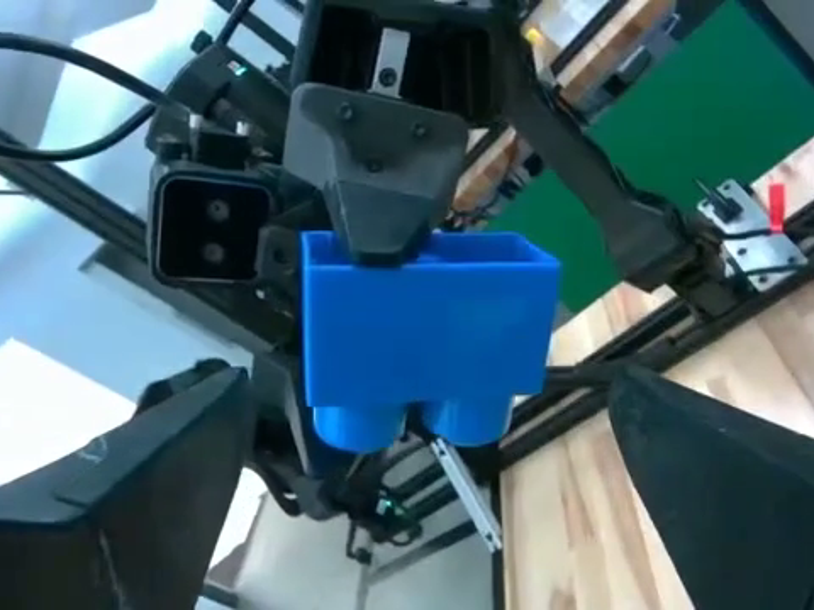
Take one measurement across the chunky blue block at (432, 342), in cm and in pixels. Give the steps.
Actual size ≈ 6.1 cm
Endpoints: (304, 342), (548, 342)
Size in pixels = 548 − 304 = 244 px
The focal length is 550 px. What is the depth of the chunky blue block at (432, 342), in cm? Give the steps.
Depth = focal length × actual size ÷ size in pixels = 550 × 6.1 ÷ 244 = 13.8 cm
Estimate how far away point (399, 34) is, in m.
0.181
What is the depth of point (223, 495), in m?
0.091
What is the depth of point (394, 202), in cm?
14.7
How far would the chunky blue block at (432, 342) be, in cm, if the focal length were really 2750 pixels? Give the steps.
Depth = focal length × actual size ÷ size in pixels = 2750 × 6.1 ÷ 244 = 68.8 cm
